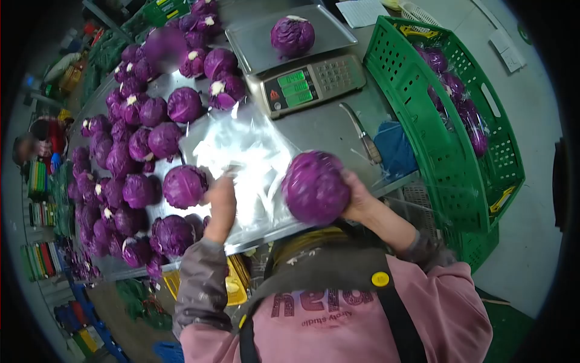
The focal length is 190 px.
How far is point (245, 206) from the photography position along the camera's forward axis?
0.49 m

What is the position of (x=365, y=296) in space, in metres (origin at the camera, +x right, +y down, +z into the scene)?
(0.100, 0.136, 0.183)

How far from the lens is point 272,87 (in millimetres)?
439

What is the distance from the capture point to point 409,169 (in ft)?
1.46

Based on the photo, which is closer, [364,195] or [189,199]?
[364,195]

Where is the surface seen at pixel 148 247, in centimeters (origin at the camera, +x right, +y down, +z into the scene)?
(-47.6, 21.4, 49.2)

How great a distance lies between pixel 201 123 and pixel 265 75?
23.7 centimetres

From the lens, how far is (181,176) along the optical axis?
40.4 centimetres

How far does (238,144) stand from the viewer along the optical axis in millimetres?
493

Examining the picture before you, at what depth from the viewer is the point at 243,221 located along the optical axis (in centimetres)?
48.8

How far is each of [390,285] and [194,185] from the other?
1.473 ft

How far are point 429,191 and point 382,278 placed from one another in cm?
37.0

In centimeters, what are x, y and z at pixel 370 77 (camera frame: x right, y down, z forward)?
(29.0, -36.6, 49.8)

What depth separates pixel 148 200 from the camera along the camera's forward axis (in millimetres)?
521

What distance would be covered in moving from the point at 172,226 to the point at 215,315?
0.26 metres

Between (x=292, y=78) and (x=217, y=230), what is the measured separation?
0.41 meters

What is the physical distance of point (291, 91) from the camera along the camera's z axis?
45.2cm

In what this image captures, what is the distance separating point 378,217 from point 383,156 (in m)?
0.29

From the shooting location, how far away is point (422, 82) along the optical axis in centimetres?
30.1
